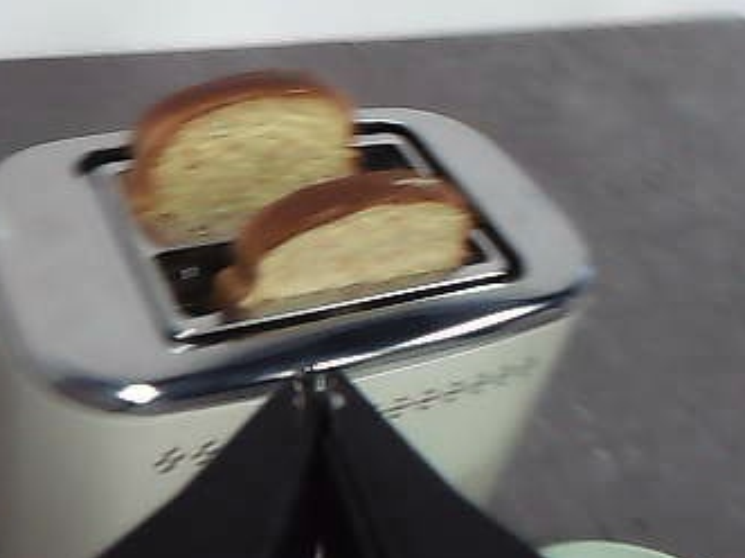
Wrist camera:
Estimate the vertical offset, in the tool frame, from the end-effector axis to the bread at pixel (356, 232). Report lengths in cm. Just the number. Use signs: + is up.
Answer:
-7.5
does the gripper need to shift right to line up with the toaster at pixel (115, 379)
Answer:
No
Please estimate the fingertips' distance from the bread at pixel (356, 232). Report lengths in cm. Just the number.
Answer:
25.8
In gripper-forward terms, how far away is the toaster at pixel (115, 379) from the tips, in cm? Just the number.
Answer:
19.4
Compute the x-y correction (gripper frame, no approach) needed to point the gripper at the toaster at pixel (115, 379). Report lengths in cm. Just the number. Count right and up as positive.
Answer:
[-6.8, -10.7]
